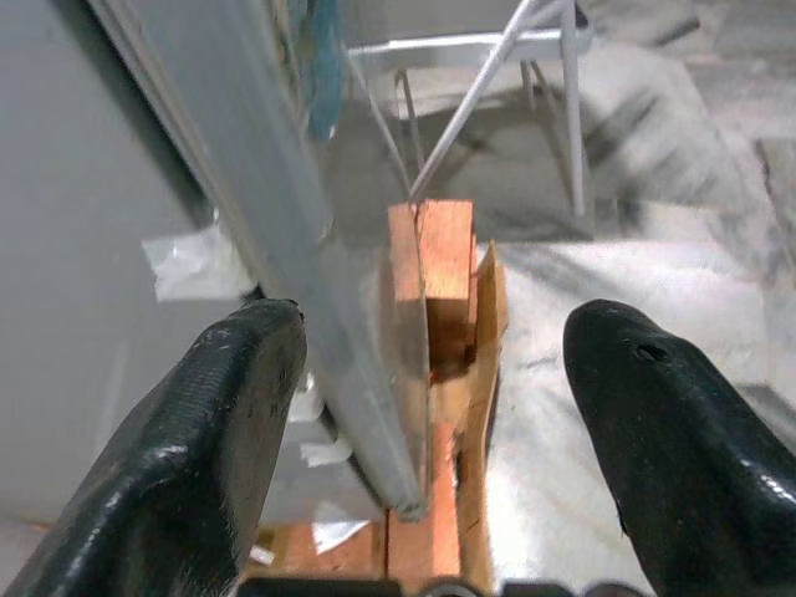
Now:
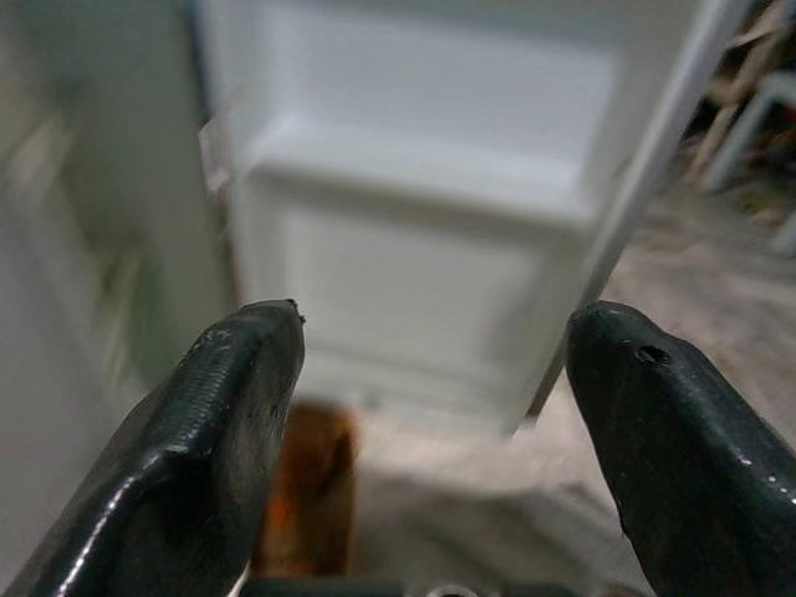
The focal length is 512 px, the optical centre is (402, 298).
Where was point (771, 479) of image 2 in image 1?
on the gripper
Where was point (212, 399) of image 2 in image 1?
on the gripper
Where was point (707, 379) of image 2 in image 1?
on the gripper
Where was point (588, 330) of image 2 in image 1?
on the gripper
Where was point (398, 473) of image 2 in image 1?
hidden
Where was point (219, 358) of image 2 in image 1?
on the gripper
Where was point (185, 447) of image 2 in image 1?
on the gripper
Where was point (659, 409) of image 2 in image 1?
on the gripper
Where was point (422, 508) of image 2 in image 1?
hidden
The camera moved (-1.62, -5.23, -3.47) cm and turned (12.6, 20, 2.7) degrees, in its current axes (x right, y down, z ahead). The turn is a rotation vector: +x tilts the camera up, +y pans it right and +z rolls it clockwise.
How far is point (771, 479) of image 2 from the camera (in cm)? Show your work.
Same point in image 1: it moves with the camera, so can't triangulate
Depth ≈ 5.6 cm
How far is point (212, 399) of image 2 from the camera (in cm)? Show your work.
Same point in image 1: it moves with the camera, so can't triangulate
Depth ≈ 6.4 cm
